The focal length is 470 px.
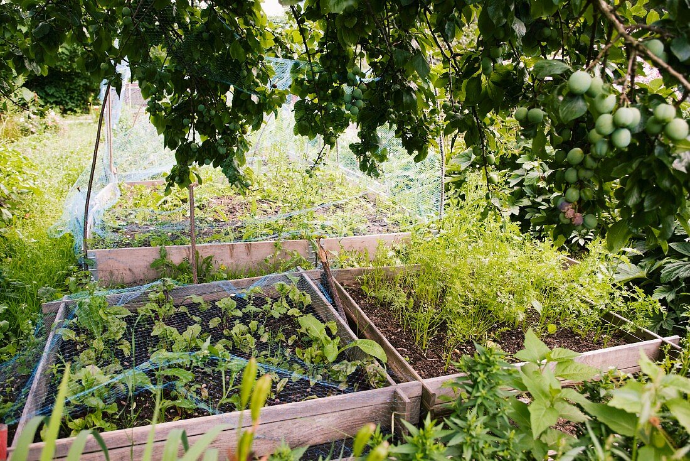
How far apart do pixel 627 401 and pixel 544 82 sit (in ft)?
2.82

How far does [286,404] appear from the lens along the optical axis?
5.74 ft

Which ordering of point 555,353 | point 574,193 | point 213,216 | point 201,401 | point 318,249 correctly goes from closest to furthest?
1. point 574,193
2. point 555,353
3. point 201,401
4. point 318,249
5. point 213,216

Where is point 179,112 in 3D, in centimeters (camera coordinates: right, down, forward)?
(-84, -60, 241)

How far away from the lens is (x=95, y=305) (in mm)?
2250

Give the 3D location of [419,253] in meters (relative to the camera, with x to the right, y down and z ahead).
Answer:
(0.43, 0.13, 2.72)

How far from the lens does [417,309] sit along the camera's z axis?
2.73m

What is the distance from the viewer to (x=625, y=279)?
10.0 feet

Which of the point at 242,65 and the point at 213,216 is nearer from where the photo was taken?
the point at 242,65

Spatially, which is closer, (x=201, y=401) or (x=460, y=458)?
(x=460, y=458)

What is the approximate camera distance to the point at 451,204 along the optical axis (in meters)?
3.14

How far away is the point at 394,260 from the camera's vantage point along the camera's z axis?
3.01 meters

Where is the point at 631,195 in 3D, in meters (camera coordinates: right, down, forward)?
(0.64, -0.08, 1.06)

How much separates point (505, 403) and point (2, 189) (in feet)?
16.3

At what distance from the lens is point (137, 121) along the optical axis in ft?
22.2

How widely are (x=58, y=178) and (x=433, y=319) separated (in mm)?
5599

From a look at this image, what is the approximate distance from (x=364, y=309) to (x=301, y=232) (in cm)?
117

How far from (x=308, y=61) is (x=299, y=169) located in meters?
2.78

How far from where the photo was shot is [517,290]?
255cm

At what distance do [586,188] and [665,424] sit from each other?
75cm

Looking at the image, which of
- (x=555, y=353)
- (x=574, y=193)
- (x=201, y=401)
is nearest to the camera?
(x=574, y=193)

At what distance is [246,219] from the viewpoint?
389 cm

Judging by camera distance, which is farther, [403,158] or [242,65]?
[403,158]
